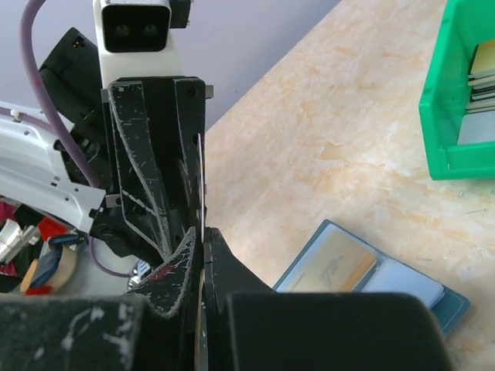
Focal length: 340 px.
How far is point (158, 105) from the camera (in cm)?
22.5
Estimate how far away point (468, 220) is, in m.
0.28
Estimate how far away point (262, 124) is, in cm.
59.7
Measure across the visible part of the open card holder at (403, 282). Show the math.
True size ~ 15.2 cm
Edges: (299, 255), (467, 299)
Size in pixels = sqrt((467 - 299)**2 + (299 - 255)**2) = 174 px
